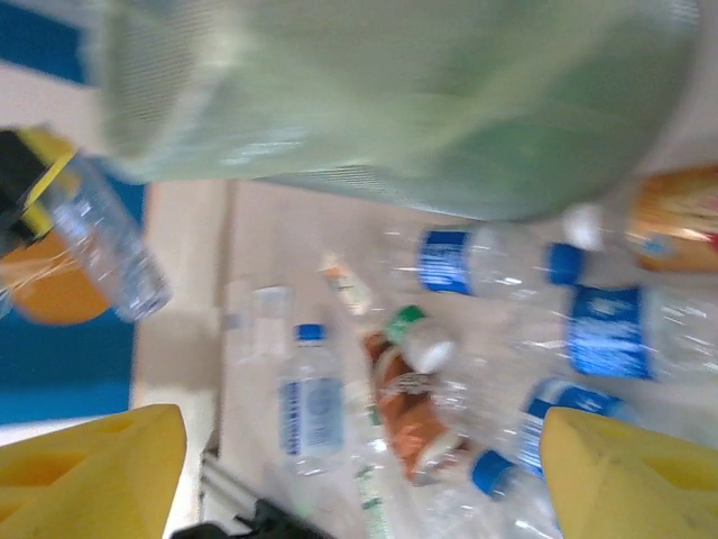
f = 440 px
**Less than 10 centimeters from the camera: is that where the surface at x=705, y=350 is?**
No.

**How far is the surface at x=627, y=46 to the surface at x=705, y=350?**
15.5 centimeters.

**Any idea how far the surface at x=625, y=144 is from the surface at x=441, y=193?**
12.3 centimeters.

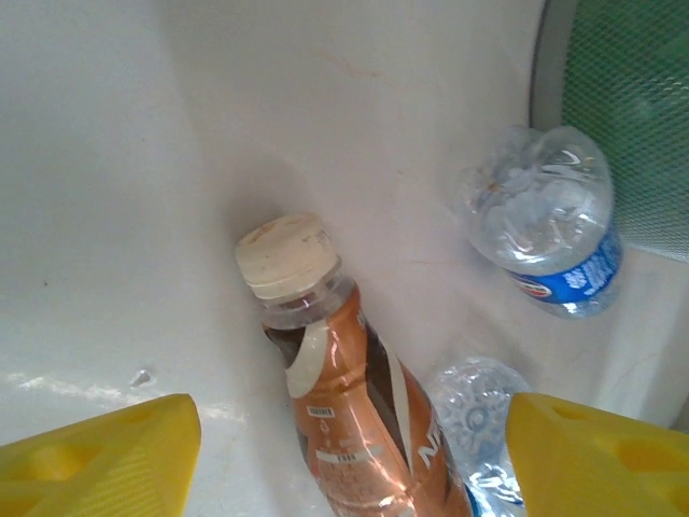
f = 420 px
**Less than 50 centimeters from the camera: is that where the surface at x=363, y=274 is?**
Yes.

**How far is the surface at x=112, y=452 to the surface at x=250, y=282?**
7.7 centimeters.

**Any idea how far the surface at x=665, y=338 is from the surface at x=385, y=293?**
45.4 centimeters.

